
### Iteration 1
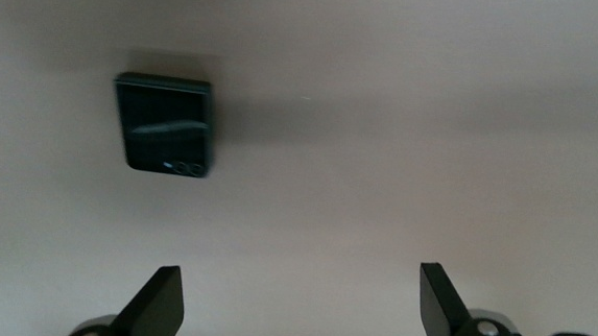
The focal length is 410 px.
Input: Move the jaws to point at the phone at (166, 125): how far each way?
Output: 11.4 cm left / 4.1 cm up

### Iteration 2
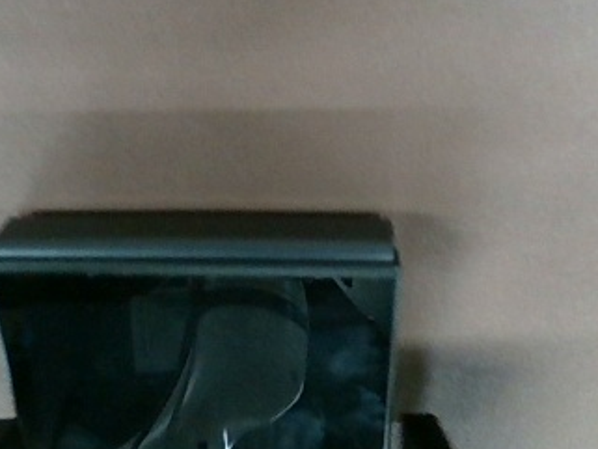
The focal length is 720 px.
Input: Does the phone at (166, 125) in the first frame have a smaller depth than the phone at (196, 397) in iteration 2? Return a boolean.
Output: false
